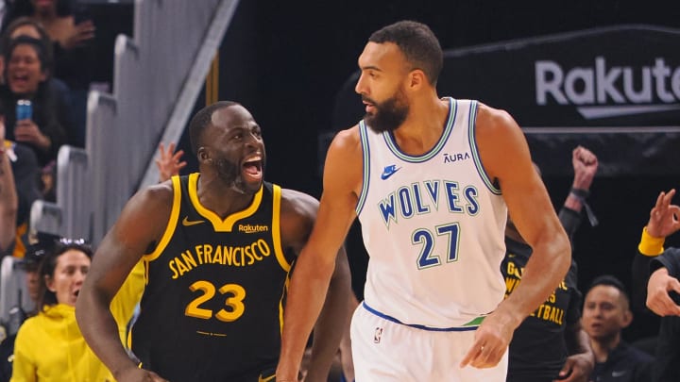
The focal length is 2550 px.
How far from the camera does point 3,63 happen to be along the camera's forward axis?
17141 millimetres

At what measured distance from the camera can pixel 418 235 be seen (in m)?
9.13

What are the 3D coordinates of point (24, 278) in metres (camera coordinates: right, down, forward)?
(-1.80, 0.50, 14.57)

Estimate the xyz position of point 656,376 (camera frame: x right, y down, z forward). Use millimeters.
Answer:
(1477, 867, 11891)

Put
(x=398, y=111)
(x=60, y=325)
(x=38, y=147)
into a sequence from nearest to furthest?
(x=398, y=111), (x=60, y=325), (x=38, y=147)

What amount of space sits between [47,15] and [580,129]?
512 centimetres

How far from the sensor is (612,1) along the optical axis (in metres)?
17.8

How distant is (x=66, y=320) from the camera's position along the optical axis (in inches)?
523

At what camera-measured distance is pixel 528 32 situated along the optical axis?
58.8ft

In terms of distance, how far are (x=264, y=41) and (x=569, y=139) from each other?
439 cm

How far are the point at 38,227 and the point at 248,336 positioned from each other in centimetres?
468

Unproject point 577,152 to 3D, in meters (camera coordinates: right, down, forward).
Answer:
(1.36, -0.22, 14.56)

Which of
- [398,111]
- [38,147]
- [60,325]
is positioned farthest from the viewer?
[38,147]

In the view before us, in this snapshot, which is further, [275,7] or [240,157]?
[275,7]

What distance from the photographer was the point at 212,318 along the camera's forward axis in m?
9.98

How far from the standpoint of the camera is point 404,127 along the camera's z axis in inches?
366

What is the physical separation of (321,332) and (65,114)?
7.24 m

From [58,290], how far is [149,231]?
12.0 ft

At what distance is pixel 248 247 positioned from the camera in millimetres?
9992

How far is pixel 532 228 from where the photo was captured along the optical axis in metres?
9.01

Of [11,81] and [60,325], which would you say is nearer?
[60,325]

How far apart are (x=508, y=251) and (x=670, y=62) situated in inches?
131
